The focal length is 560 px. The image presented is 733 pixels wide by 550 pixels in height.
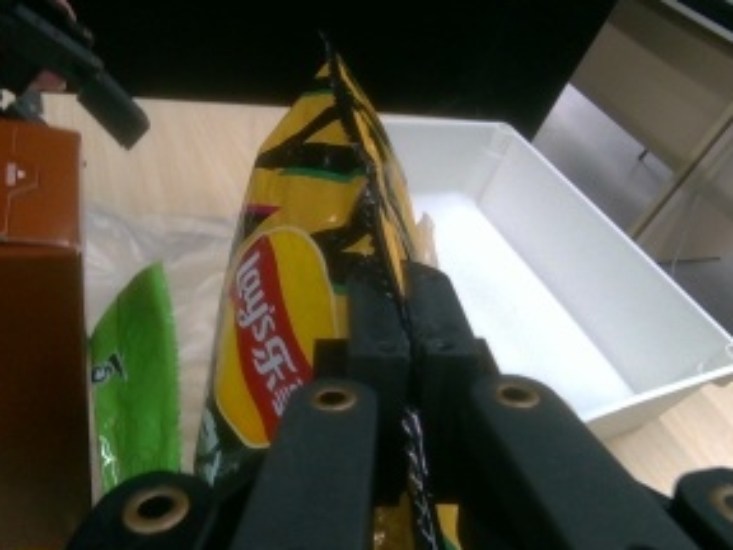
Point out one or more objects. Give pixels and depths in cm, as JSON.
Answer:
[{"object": "green packet", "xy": [133, 375], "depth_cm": 16.9}]

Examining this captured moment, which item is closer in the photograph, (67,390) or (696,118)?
(67,390)

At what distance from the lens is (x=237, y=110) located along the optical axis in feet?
1.846

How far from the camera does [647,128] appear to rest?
1.750 metres

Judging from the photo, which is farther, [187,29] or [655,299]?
[187,29]

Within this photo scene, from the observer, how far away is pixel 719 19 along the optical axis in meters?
1.075

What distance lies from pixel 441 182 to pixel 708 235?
1762 millimetres

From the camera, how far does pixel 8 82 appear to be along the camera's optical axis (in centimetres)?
28.8

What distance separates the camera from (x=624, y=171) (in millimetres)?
2424

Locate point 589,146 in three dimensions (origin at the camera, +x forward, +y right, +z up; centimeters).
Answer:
(250.4, 98.9, 57.3)

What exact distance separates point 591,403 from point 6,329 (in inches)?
15.32

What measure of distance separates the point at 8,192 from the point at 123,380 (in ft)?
0.220

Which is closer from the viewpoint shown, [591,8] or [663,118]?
[591,8]

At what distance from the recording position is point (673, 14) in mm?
1641

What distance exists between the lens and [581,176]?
2.255 m

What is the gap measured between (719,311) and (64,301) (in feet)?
6.923

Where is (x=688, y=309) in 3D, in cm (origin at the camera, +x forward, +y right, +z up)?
(40.6, 23.1, -2.5)

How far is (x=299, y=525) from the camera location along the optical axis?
5.2 centimetres
